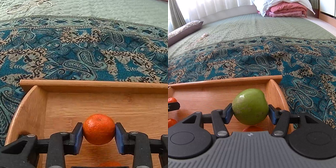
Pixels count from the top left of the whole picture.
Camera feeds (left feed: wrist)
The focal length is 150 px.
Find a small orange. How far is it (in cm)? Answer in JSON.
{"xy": [99, 129], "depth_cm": 13.5}
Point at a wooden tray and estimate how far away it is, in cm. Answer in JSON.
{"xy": [115, 86], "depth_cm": 22.7}
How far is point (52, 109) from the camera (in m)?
0.200
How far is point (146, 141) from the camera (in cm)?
8.9
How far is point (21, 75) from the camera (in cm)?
23.8
